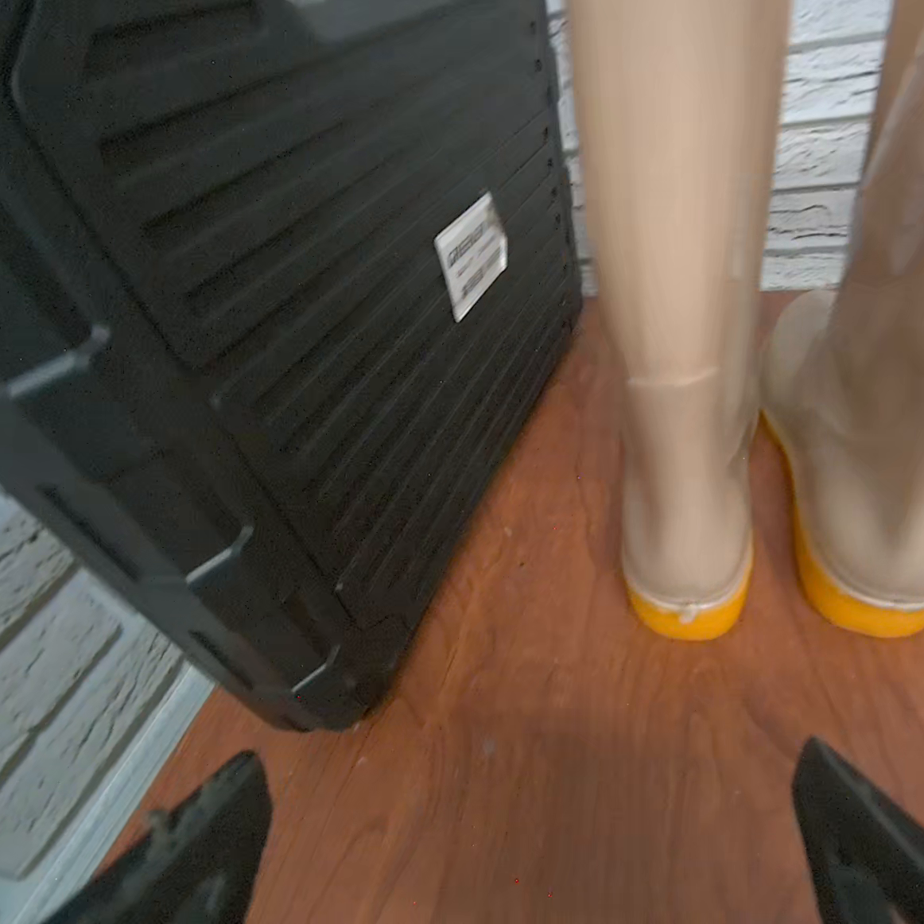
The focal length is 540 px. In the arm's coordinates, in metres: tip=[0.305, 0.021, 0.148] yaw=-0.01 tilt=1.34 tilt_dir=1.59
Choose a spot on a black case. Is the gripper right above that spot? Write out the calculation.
Black case: at (295, 219)
Spot straight below the gripper: below the image
Error right in the image ≈ -0.068 m
Error up in the image ≈ 0.137 m
Image right, in the arm's axes = (cos(yaw), sin(yaw)) = (cos(-0.01), sin(-0.01)) = (1.000, -0.010)
Image up, in the arm's axes = (-sin(yaw), cos(yaw)) = (0.010, 1.000)
Move = error right × image right + error up × image up = -0.068 × (1.000, -0.010) + 0.137 × (0.010, 1.000) = (-0.067, 0.138) m
Target = tip + move = (0.305, 0.021) + (-0.067, 0.138) = (0.238, 0.159) m
Length of the move = √((-0.067)² + 0.138²) = 0.153 m
Lined up (within 0.02 m)? 0.153 ≥ 0.02, so no
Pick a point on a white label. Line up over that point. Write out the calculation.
White label: at (471, 255)
Spot straight below the gripper: below the image
Error right in the image ≈ -0.032 m
Error up in the image ≈ 0.239 m
Image right, in the arm's axes = (cos(yaw), sin(yaw)) = (cos(-0.01), sin(-0.01)) = (1.000, -0.010)
Image up, in the arm's axes = (-sin(yaw), cos(yaw)) = (0.010, 1.000)
Move = error right × image right + error up × image up = -0.032 × (1.000, -0.010) + 0.239 × (0.010, 1.000) = (-0.030, 0.239) m
Target = tip + move = (0.305, 0.021) + (-0.030, 0.239) = (0.275, 0.260) m
Length of the move = √((-0.030)² + 0.239²) = 0.241 m
Lined up before moving (within 0.02 m)? 0.241 ≥ 0.02, so no
